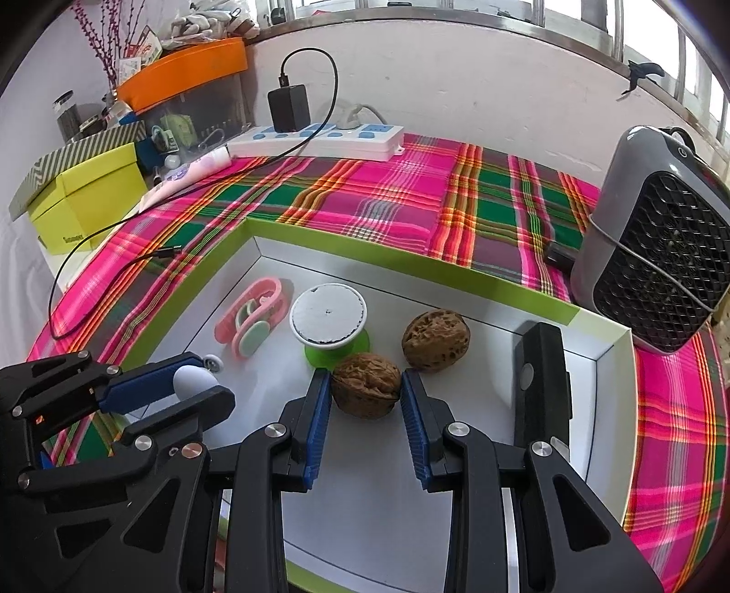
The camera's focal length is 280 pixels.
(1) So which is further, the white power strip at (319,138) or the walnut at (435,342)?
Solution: white power strip
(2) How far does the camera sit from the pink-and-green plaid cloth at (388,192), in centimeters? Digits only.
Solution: 24.2
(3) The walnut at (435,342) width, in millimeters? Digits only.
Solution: 31
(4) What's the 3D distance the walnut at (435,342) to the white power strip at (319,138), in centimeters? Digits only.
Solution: 29.2
